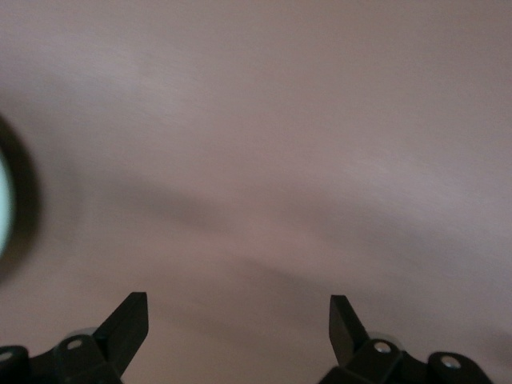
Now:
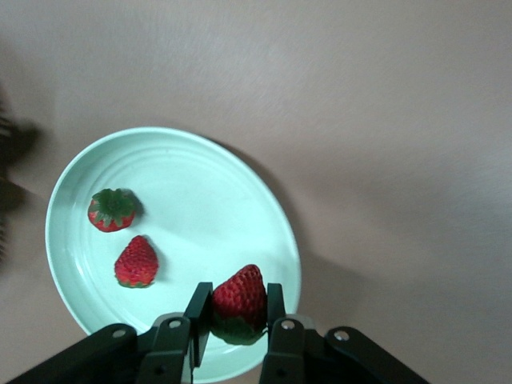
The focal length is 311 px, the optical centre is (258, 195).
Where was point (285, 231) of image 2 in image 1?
out of view
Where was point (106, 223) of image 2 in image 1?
out of view
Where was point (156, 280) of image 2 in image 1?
out of view
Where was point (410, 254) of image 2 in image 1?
[111, 162]
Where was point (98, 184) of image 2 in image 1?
out of view
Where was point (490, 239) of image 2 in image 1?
[163, 143]
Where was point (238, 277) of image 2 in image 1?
out of view
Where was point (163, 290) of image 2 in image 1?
out of view
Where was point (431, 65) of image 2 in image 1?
[94, 13]
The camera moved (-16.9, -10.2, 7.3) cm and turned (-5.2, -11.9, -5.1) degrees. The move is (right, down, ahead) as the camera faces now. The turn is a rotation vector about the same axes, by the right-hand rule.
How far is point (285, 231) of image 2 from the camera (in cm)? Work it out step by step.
In image 1: out of view, so can't triangulate
Estimated depth ≈ 19.9 cm
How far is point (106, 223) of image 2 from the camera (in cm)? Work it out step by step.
In image 1: out of view, so can't triangulate
Estimated depth ≈ 21.8 cm
